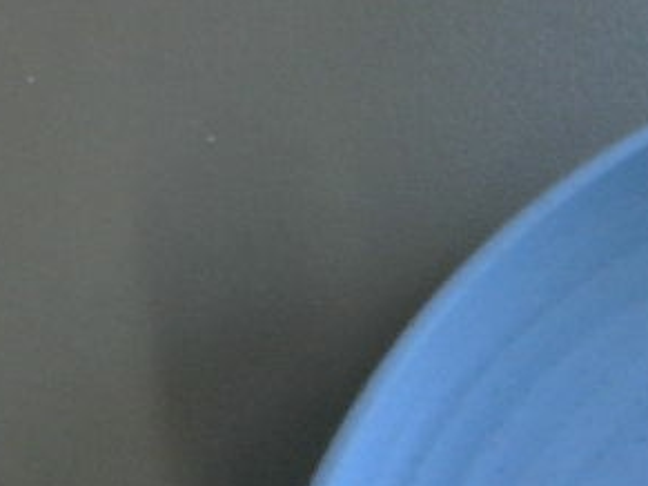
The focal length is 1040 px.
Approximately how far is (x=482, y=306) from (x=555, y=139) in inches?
1.35

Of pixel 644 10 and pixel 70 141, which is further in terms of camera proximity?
pixel 644 10

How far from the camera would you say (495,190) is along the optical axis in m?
0.184

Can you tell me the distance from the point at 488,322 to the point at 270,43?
0.058m

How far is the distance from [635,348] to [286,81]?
2.87 inches

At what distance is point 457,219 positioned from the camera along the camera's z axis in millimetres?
182

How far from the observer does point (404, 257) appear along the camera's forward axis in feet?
0.591

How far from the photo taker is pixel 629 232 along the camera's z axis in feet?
0.588

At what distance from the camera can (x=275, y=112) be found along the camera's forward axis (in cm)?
17.4

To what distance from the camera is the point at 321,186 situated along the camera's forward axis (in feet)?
0.579

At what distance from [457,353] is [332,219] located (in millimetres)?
29

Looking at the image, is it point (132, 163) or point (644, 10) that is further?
point (644, 10)

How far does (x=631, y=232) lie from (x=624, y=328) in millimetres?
16

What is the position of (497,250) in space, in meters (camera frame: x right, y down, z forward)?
(0.028, 0.001, 0.173)

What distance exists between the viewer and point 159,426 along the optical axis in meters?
0.171

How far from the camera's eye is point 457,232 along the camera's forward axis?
0.182 m

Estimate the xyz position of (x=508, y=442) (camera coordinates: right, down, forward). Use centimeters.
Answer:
(3.0, 3.2, 17.7)

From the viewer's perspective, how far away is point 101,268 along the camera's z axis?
0.550 feet

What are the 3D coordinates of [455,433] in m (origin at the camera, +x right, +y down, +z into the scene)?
(0.021, 0.030, 0.174)
